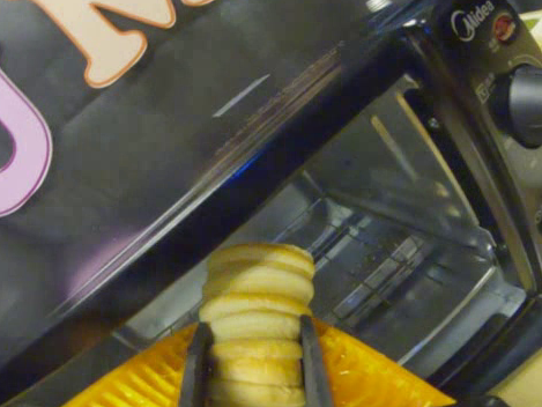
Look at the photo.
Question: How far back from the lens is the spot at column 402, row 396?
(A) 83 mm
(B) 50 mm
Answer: (A) 83 mm

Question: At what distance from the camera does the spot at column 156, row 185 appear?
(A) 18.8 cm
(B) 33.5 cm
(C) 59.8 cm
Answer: (C) 59.8 cm

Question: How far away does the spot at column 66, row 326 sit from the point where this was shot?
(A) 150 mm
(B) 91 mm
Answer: (B) 91 mm

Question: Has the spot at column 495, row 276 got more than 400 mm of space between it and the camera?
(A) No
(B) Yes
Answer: (A) No

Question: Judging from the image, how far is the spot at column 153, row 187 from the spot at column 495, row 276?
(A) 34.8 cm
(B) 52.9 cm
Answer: (B) 52.9 cm

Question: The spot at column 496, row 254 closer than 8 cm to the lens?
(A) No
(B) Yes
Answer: (A) No

